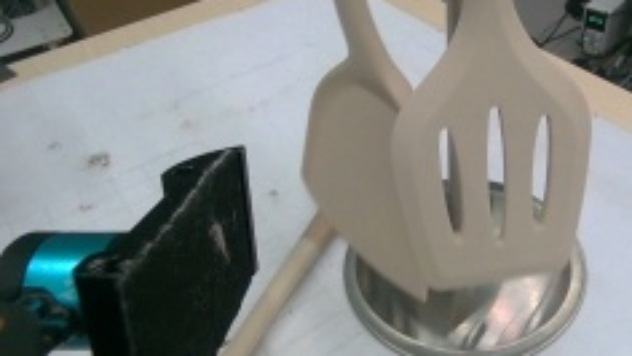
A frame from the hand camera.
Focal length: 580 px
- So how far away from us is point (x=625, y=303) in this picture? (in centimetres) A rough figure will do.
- about 31cm
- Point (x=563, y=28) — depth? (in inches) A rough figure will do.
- about 70in
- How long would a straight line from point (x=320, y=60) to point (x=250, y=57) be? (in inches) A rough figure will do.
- about 3in
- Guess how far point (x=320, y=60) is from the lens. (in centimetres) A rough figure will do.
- about 57cm
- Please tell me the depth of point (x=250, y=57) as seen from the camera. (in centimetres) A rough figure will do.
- about 59cm
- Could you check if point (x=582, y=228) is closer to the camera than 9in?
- no
